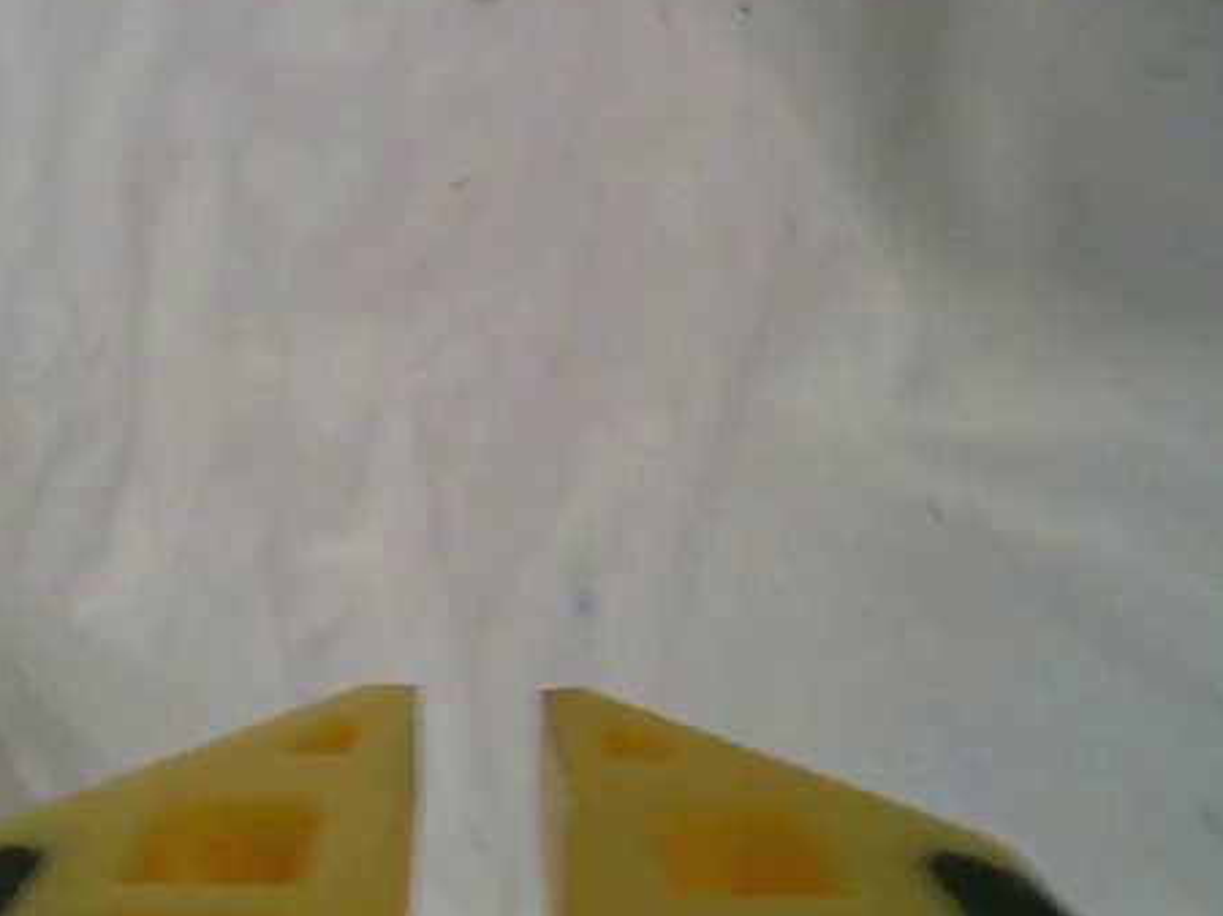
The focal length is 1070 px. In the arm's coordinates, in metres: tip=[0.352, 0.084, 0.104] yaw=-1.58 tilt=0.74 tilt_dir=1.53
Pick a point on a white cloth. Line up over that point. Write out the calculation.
White cloth: pixel (661, 205)
Where the gripper would land: (885, 403)
Error right in the picture ~ -0.039 m
Error up in the picture ~ 0.021 m
Picture right, in the arm's axes = (cos(yaw), sin(yaw)) = (cos(-1.58), sin(-1.58)) = (-0.009, -1.000)
Picture up, in the arm's axes = (-sin(yaw), cos(yaw)) = (1.000, -0.009)
Move = error right * picture right + error up * picture up = -0.039 * (-0.009, -1.000) + 0.021 * (1.000, -0.009) = (0.021, 0.039) m
New position = tip + move = (0.352, 0.084) + (0.021, 0.039) = (0.373, 0.123) m
Distance to move = sqrt(0.021**2 + 0.039**2) = 0.044 m
Lined up already (within 0.02 m)? 0.044 >= 0.02, so no
